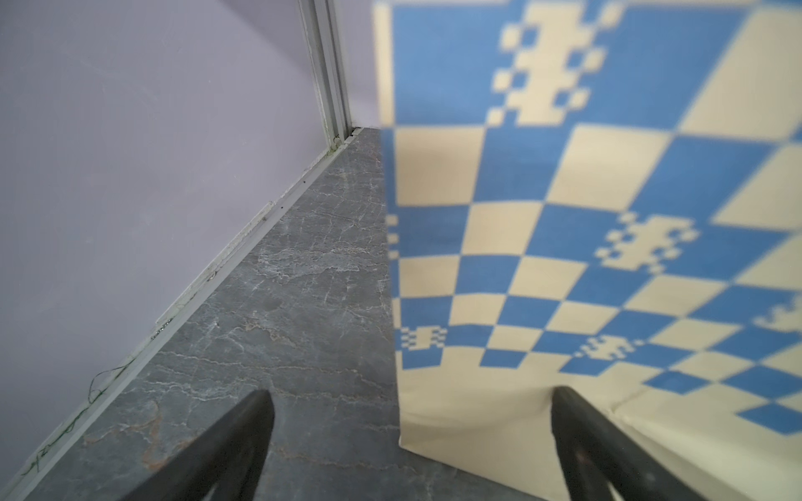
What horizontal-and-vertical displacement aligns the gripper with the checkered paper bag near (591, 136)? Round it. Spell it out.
Three centimetres to the right and eight centimetres up.
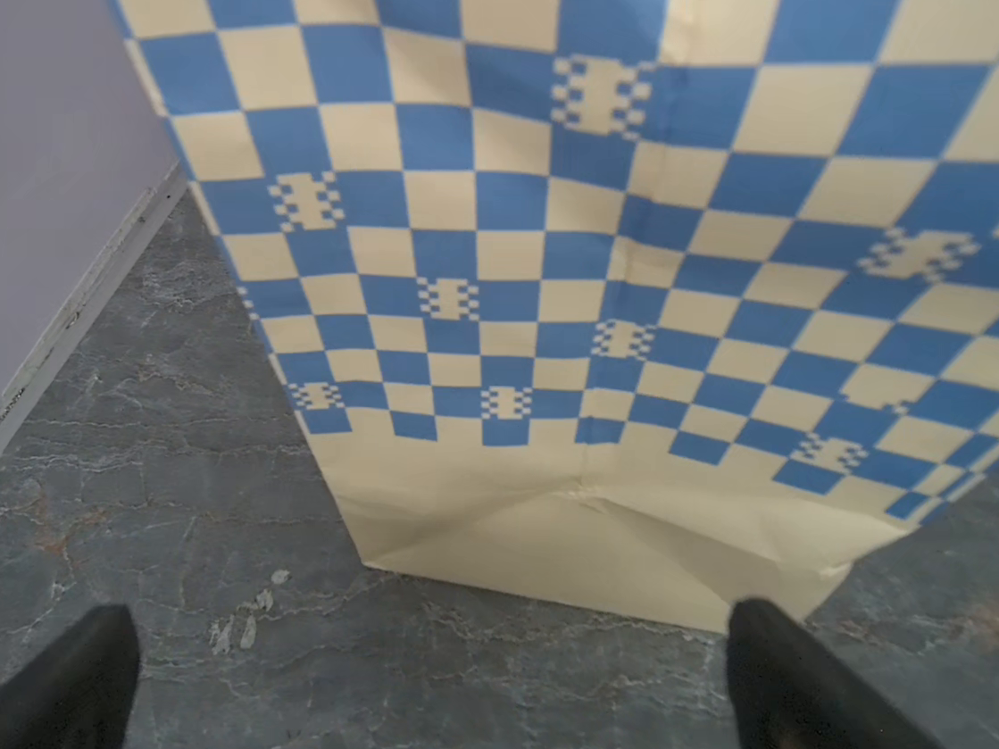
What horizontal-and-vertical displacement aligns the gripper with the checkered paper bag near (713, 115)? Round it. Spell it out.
Four centimetres to the right and seven centimetres up.
